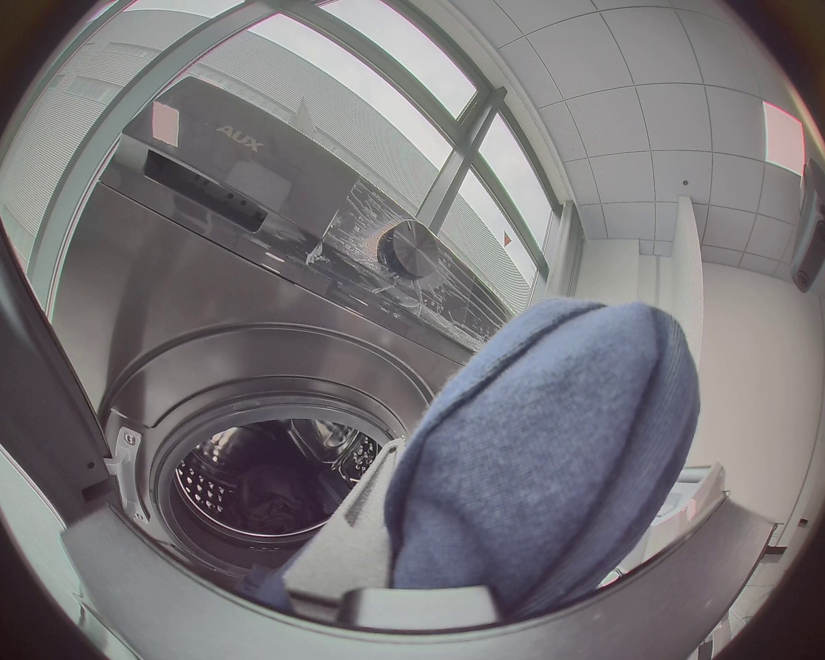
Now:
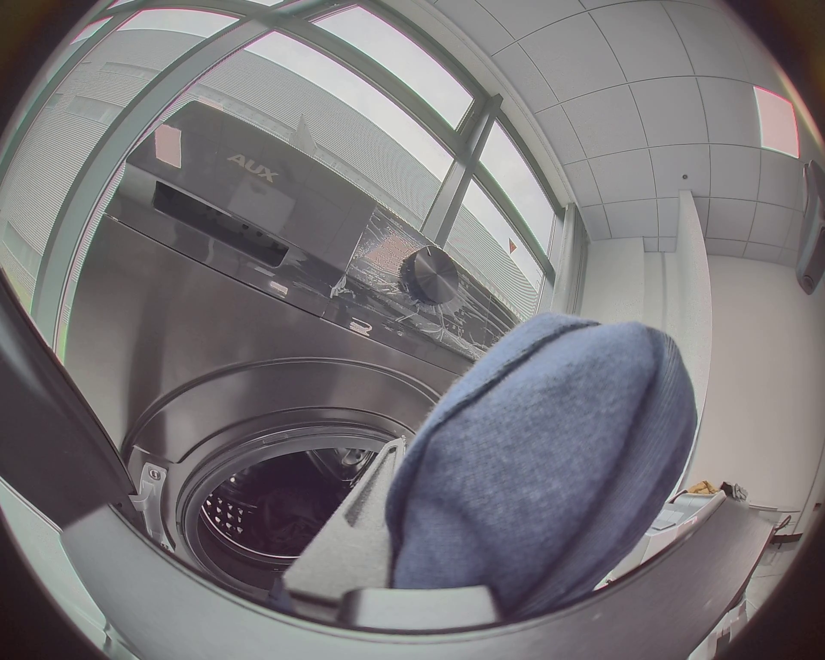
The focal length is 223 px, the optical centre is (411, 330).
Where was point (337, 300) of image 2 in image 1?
[314, 268]
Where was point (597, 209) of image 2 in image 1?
[594, 209]
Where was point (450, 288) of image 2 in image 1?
[430, 262]
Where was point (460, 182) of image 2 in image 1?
[458, 171]
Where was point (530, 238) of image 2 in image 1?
[526, 232]
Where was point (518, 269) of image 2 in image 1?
[512, 262]
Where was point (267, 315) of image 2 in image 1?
[244, 279]
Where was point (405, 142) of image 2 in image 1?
[404, 129]
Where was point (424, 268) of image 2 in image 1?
[403, 242]
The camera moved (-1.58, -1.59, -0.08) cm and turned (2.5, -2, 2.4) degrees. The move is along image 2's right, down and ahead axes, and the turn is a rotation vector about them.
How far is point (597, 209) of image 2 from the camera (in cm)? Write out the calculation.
Match in image 1: (594, 209)
Lens distortion: too large to triangulate
Depth by eye ≈ 182.4 cm
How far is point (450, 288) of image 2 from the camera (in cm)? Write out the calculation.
Match in image 1: (430, 262)
Lens distortion: small
Without the rotation = (430, 262) rotated by (-2.5, 2, -2.4) degrees = (435, 271)
Parallax in y = 271 − 288 = -17 px
Pixels from centre = 271 − 330 = -59 px
Depth = (focal length × move down − pixels from centre × move ahead) ÷ parallax = (223 × (-1.59) − (-59) × (-0.08)) ÷ (-17) = (-354.57 − 4.72) ÷ (-17) = -359.29 ÷ (-17) = 21.1 cm
